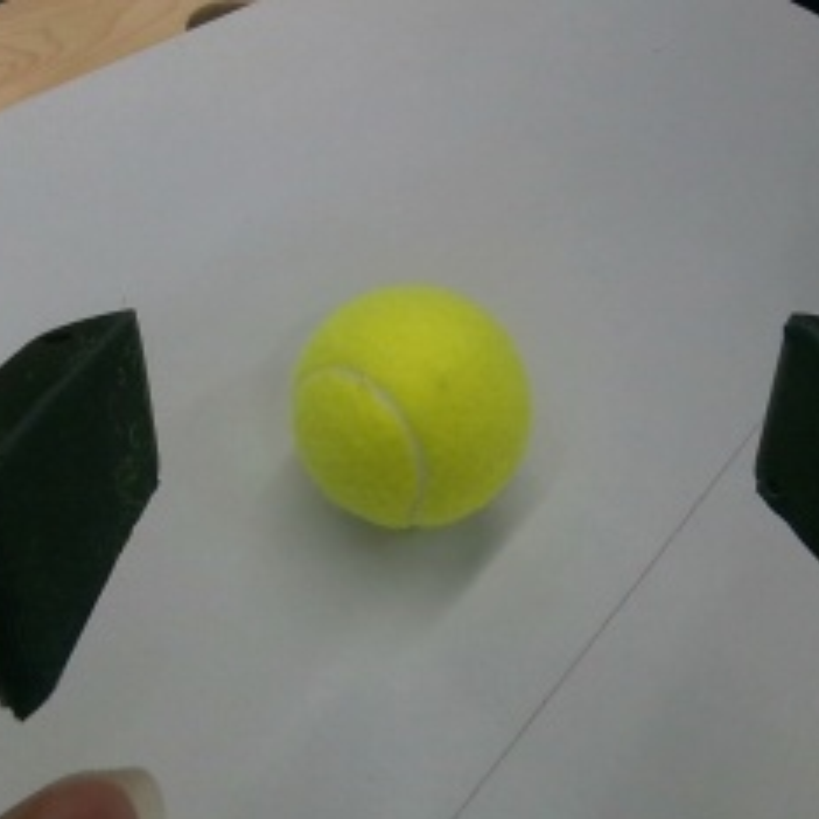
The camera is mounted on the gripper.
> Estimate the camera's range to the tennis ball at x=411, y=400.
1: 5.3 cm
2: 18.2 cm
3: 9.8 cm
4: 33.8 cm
2
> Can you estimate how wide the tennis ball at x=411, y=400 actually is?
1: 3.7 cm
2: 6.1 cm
2
